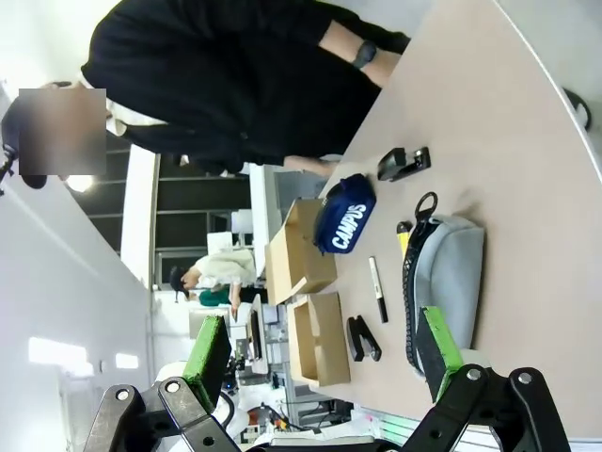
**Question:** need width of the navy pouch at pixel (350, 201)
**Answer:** Roughly 10.1 centimeters

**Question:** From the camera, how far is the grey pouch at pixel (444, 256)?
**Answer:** Roughly 37.2 centimeters

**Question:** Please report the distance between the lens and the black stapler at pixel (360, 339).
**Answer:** Roughly 69.5 centimeters

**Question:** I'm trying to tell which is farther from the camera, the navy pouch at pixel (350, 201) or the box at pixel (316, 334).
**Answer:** The box

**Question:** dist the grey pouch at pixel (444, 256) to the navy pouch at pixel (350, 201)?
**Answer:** Roughly 31.7 centimeters

